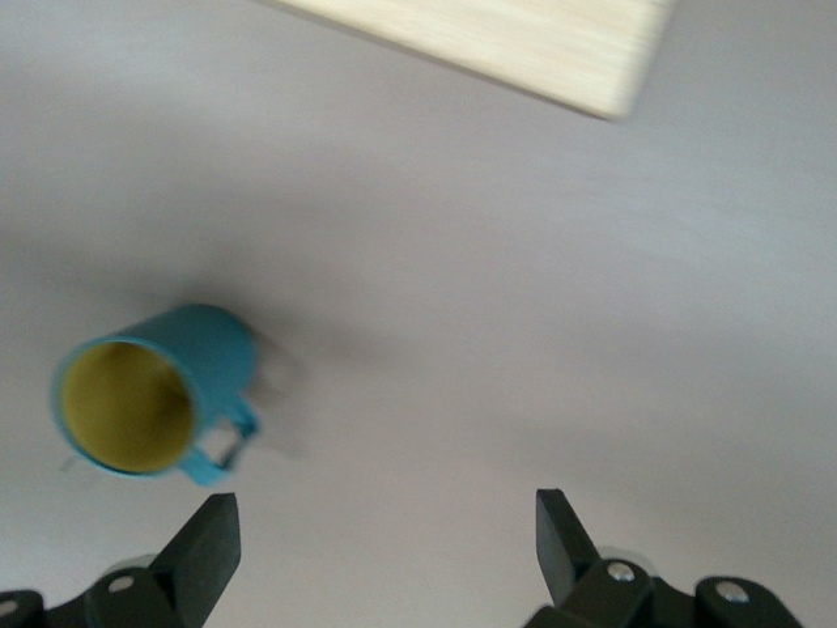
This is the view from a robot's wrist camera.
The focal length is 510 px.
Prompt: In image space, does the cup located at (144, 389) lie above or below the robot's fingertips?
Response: above

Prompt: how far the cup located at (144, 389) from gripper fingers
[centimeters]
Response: 23.3 cm

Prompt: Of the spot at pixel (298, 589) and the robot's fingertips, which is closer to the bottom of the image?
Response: the spot at pixel (298, 589)

